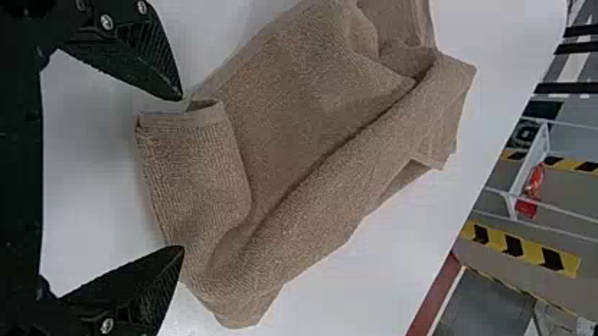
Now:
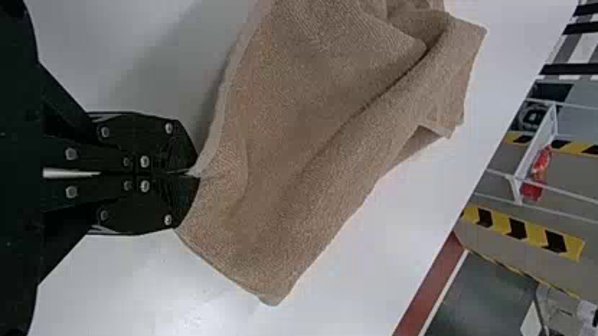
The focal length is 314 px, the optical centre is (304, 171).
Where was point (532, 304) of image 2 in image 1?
[531, 321]
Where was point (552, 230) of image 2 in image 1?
[548, 247]
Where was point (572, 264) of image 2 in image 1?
[569, 282]
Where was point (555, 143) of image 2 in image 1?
[548, 160]
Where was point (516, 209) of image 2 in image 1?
[512, 226]
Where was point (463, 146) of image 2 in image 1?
[457, 171]
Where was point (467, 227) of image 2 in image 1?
[464, 244]
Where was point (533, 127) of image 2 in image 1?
[527, 144]
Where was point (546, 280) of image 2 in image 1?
[544, 297]
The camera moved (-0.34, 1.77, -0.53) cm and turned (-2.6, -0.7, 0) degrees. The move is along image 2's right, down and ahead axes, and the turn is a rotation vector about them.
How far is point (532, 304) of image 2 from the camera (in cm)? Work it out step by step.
Same point in image 1: (531, 321)
Lens distortion: small
Without the rotation = (531, 321) rotated by (2.6, 0.7, 0) degrees = (532, 305)
Parallax in y = 305 - 304 = 1 px, too small to triangulate
Estimated depth ≈ 518.3 cm
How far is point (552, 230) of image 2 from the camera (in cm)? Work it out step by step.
Same point in image 1: (548, 247)
Lens distortion: small
Without the rotation = (548, 247) rotated by (2.6, 0.7, 0) degrees = (552, 233)
Parallax in y = 233 - 230 = 3 px, too small to triangulate
Estimated depth ≈ 175.7 cm
